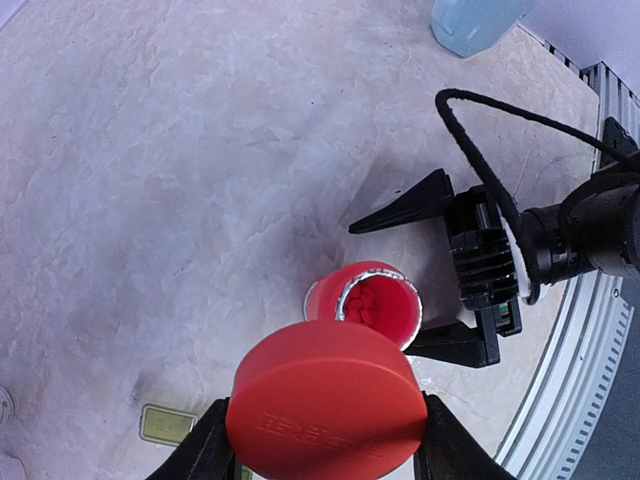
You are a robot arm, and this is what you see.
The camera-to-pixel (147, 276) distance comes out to 241 mm.
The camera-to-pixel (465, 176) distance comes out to 291 mm.
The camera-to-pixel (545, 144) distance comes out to 315 mm.
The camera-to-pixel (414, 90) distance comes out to 299 mm.
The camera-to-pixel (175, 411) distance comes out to 207 mm.
